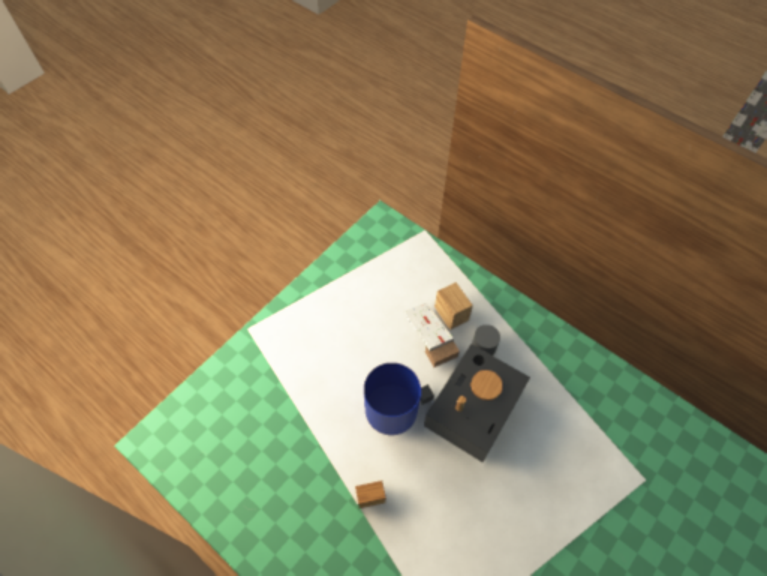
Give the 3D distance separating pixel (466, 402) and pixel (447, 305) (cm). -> 17.8
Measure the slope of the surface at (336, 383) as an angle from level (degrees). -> 0
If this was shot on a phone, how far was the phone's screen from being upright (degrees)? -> 59
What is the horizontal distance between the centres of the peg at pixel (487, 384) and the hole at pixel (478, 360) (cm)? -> 4.6
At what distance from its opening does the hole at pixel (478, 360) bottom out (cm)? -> 2.9
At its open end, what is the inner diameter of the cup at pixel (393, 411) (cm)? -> 8.8
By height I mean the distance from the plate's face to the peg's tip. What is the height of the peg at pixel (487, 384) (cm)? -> 0.6
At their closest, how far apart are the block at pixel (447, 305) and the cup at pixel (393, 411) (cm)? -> 13.9
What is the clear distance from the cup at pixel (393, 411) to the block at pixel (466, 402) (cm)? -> 1.5
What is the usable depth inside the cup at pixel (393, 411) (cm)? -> 9.0
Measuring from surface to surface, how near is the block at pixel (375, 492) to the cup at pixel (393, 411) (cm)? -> 8.0
